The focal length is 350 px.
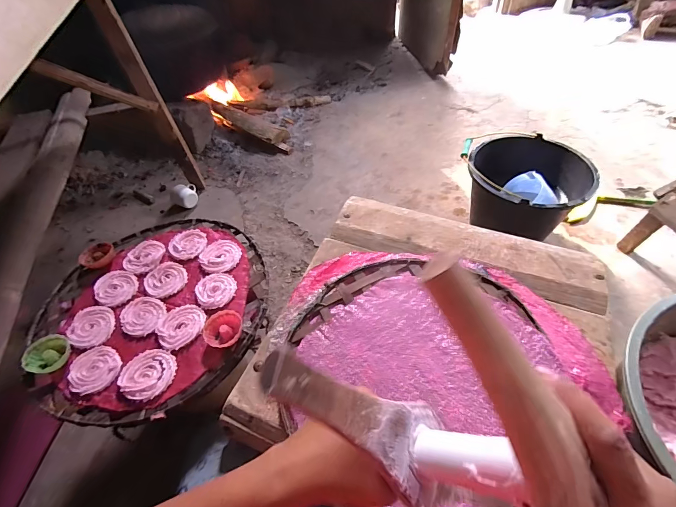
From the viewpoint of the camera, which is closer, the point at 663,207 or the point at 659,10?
the point at 663,207

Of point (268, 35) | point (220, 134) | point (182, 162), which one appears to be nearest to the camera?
point (182, 162)

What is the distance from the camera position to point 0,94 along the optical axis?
43.1 centimetres

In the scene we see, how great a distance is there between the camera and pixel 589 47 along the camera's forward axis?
199.1 centimetres

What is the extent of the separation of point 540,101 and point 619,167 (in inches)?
20.34

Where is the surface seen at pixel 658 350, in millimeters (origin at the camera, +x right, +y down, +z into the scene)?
(541, 164, 590)

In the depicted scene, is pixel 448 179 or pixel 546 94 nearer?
pixel 448 179

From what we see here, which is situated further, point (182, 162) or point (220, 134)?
point (220, 134)

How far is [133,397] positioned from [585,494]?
553 millimetres

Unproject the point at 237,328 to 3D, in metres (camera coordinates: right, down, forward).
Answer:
(-0.166, 0.124, 0.578)

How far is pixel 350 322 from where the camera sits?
1.839 ft

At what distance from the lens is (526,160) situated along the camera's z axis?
1.018 metres

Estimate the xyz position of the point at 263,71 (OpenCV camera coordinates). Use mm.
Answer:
(-414, -1004, 1935)

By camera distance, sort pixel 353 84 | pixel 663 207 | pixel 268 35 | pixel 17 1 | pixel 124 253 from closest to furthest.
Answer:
1. pixel 17 1
2. pixel 124 253
3. pixel 663 207
4. pixel 353 84
5. pixel 268 35

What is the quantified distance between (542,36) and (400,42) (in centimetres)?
86.8

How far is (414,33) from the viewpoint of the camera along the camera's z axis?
6.397 feet

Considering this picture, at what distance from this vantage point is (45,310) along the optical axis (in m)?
0.623

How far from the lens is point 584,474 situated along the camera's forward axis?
0.175m

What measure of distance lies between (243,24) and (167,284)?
1925 mm

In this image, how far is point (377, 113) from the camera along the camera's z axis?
1670 millimetres

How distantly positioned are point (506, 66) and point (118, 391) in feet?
7.397

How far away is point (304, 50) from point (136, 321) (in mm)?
2204

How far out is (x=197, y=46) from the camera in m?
1.468
